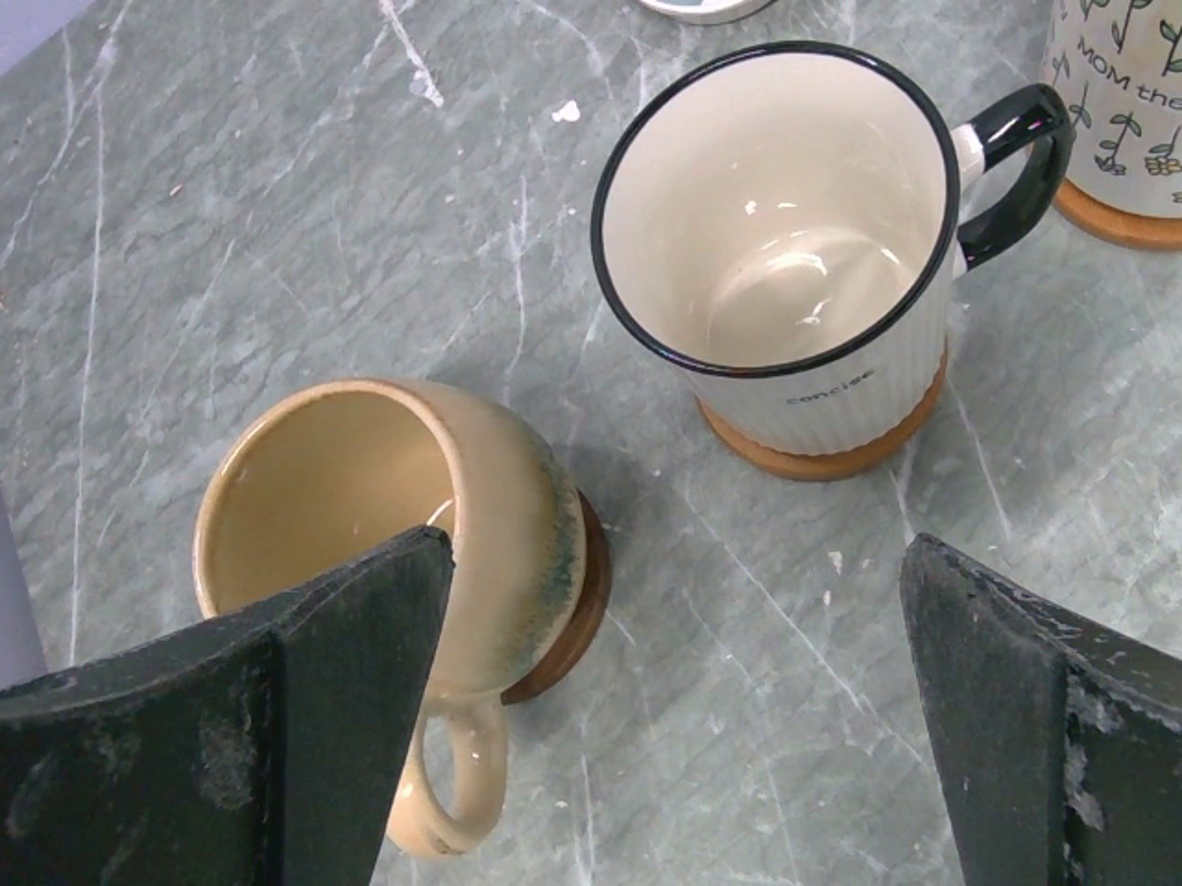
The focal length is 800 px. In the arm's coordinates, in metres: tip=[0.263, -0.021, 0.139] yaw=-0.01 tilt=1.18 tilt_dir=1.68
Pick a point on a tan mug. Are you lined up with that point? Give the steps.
Tan mug: pixel (375, 456)
Going straight down, the gripper lands at: (790, 601)
Error right in the picture ≈ -0.123 m
Error up in the picture ≈ 0.043 m
Picture right, in the arm's axes = (cos(yaw), sin(yaw)) = (cos(-0.01), sin(-0.01)) = (1.000, -0.010)
Picture up, in the arm's axes = (-sin(yaw), cos(yaw)) = (0.010, 1.000)
Move = error right × picture right + error up × picture up = -0.123 × (1.000, -0.010) + 0.043 × (0.010, 1.000) = (-0.123, 0.044) m
Goal = tip + move = (0.263, -0.021) + (-0.123, 0.044) = (0.140, 0.023) m
Distance to move = √((-0.123)² + 0.044²) = 0.131 m
Lined up (within 0.02 m)? 0.131 ≥ 0.02, so no
